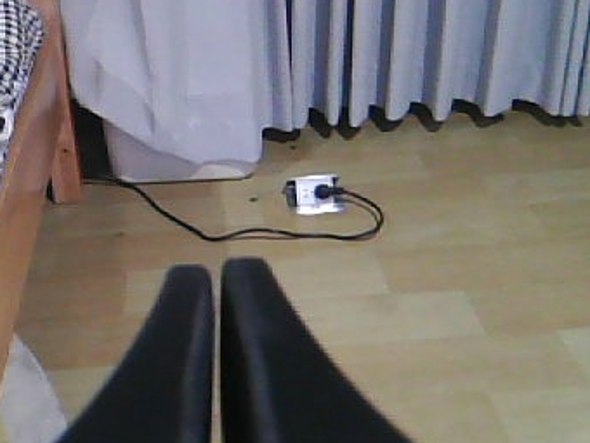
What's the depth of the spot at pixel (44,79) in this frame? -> 151.4 cm.
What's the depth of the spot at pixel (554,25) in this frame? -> 204.6 cm.
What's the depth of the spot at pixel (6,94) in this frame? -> 119.1 cm.
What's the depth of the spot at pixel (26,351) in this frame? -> 148.9 cm.
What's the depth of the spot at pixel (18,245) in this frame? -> 122.6 cm.
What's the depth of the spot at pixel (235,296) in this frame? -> 10.8 cm.
